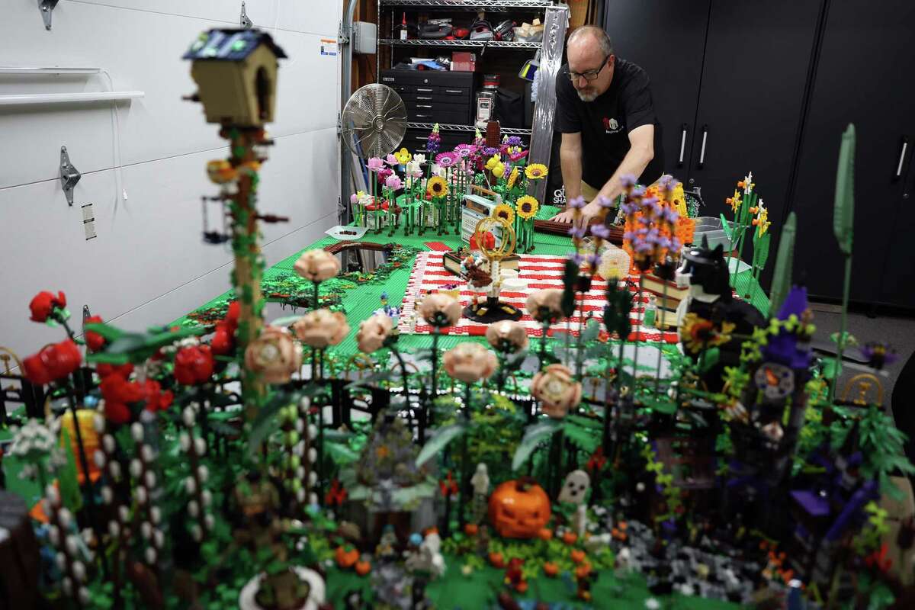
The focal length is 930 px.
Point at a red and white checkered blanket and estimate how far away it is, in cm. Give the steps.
Location: (535, 279)
Endpoints: (409, 287), (675, 334)
Size in pixels = √((675 − 409)² + (334 − 287)²) = 270 px
True size ≈ 74.2 cm
Distance from the camera = focal length × true size ÷ size in pixels = 930 × 74.2 ÷ 270 = 255.6 cm
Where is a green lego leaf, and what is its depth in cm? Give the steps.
Location: (845, 193)
Endpoints: (842, 253), (849, 123)
Size in pixels = √((849 − 842)² + (253 − 123)²) = 130 px
True size ≈ 19.6 cm
Distance from the camera = focal length × true size ÷ size in pixels = 930 × 19.6 ÷ 130 = 140.2 cm
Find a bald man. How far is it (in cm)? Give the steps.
Location: (603, 123)
Endpoints: (598, 27), (601, 212)
Size in pixels = √((601 − 598)² + (212 − 27)²) = 185 px
True size ≈ 65.0 cm
Distance from the camera = focal length × true size ÷ size in pixels = 930 × 65.0 ÷ 185 = 326.8 cm
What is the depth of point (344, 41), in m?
4.333
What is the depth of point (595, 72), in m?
3.073
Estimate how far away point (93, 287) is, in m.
2.681
